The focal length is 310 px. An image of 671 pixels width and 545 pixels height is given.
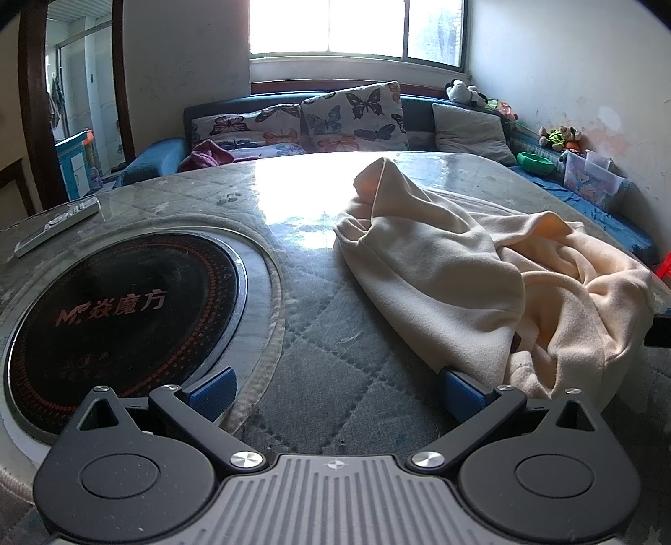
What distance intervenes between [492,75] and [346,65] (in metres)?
1.296

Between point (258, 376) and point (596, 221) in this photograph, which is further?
point (596, 221)

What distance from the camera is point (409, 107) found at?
1680 mm

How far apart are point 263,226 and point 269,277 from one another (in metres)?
0.083

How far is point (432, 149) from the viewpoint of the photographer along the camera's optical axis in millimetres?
1827

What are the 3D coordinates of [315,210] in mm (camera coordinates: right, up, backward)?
(-21, 88, -311)

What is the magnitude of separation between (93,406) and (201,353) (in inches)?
3.70

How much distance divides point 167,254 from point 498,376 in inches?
10.45

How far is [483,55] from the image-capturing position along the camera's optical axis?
1.945 m

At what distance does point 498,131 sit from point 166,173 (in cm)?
206.5

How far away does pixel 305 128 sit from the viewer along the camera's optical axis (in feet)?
5.008

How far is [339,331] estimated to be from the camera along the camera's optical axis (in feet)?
0.584

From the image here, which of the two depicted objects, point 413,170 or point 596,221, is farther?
point 596,221

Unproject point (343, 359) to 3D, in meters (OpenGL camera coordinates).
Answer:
(0.004, -0.034, -0.162)

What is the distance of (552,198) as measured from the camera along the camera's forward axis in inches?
15.75

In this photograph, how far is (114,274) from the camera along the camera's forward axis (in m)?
0.227

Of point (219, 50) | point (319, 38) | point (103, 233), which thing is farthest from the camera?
point (319, 38)

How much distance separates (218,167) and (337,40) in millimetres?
2389

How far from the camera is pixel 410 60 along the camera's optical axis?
83.71 inches

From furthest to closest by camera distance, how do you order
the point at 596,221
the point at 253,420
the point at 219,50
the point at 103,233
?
1. the point at 219,50
2. the point at 596,221
3. the point at 103,233
4. the point at 253,420

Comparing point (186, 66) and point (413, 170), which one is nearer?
point (413, 170)

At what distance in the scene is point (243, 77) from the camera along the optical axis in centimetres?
142.1

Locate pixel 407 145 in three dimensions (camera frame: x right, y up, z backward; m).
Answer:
(0.428, 0.907, -1.692)
